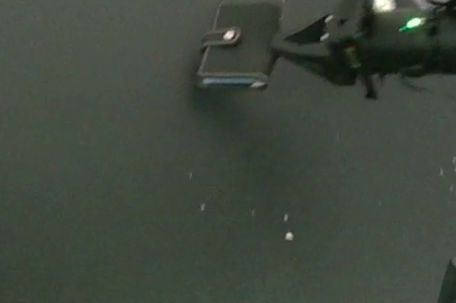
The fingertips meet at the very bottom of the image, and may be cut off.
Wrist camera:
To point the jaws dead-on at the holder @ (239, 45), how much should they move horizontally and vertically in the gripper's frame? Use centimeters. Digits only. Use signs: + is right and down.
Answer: 2.6, 9.0
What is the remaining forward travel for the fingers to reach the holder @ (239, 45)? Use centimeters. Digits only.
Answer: 42.5
